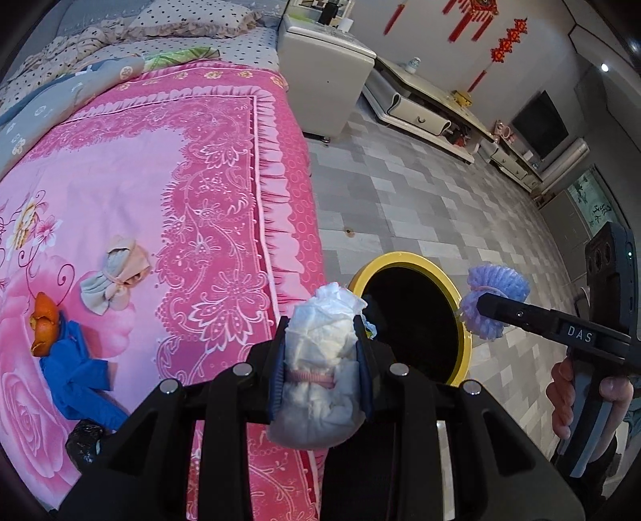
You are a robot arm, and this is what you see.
Input: Of point (191, 308) and point (328, 221), which sits deeper in the scene?
Output: Point (328, 221).
Input: What's the camera depth reading for point (434, 187)?
Output: Roughly 154.7 centimeters.
Input: Going by depth from the camera, is point (189, 258) the nearer one relative to point (398, 166)?
Output: Yes.
Input: Between point (404, 213) and point (201, 255), how far is it?
Output: Roughly 118.2 centimeters.
